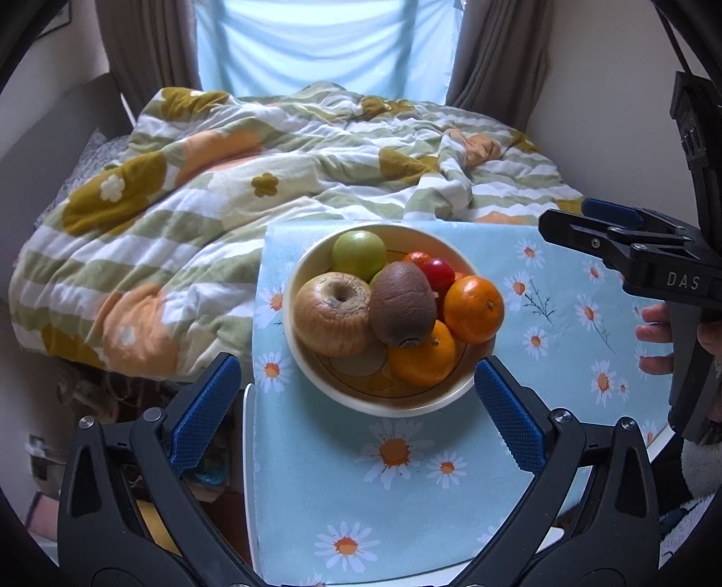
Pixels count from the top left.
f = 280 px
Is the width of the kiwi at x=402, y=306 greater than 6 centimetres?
No
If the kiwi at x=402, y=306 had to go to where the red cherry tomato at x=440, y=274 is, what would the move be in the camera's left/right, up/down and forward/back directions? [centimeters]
4.5 centimetres right, then 2.3 centimetres up, then 6.1 centimetres forward
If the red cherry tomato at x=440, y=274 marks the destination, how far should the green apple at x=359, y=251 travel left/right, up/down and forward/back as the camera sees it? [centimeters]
7.4 centimetres right, then 2.1 centimetres down, then 0.9 centimetres back
